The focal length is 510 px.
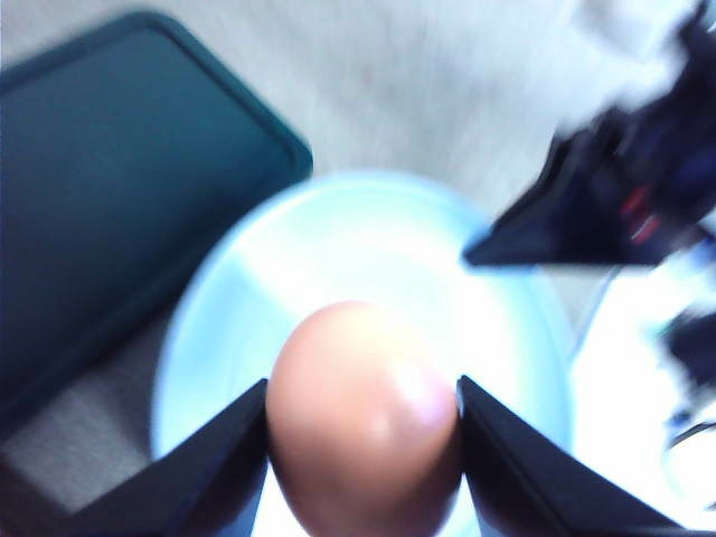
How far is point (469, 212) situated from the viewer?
28.4 cm

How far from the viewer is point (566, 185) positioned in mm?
244

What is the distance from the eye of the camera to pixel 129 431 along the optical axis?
0.247 metres

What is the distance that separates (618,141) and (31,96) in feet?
1.047

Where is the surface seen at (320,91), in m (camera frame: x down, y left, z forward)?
(-0.130, 0.038, 0.374)

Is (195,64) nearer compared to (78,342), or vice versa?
(78,342)

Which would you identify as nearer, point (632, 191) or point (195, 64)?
point (632, 191)

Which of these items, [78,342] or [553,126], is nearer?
[78,342]

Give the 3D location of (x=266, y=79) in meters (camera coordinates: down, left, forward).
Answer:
(-0.133, 0.074, 0.360)

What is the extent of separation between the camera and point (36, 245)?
264mm

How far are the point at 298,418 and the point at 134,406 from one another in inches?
7.42

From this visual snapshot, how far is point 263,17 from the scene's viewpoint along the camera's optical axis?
38.0 cm

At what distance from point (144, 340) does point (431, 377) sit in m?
0.206

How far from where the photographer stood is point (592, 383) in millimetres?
357

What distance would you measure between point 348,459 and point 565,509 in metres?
0.038

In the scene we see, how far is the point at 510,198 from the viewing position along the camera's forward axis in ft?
1.311

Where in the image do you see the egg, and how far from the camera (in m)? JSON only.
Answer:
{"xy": [365, 420], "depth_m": 0.095}

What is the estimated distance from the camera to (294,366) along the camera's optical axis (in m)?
0.106

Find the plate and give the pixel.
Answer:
(200, 336)
